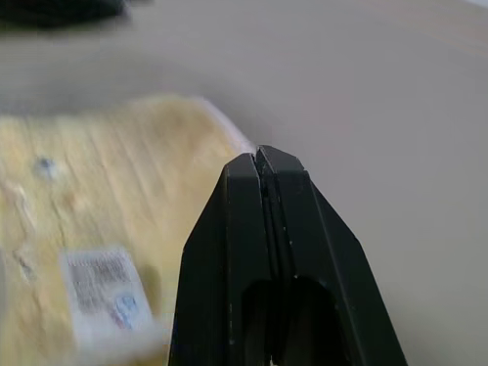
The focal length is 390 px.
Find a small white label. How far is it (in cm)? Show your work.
Location: (109, 302)
Endpoints: (69, 301), (142, 287)
Apparent size = sqrt((142 - 69)**2 + (301 - 287)**2) = 74 px
Actual size ~ 2.7 cm
Distance from the camera = focal length * actual size / apparent size = 390 * 2.7 / 74 = 14.2 cm
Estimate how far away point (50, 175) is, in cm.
19.9
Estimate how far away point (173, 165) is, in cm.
21.0
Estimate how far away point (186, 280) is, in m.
0.060
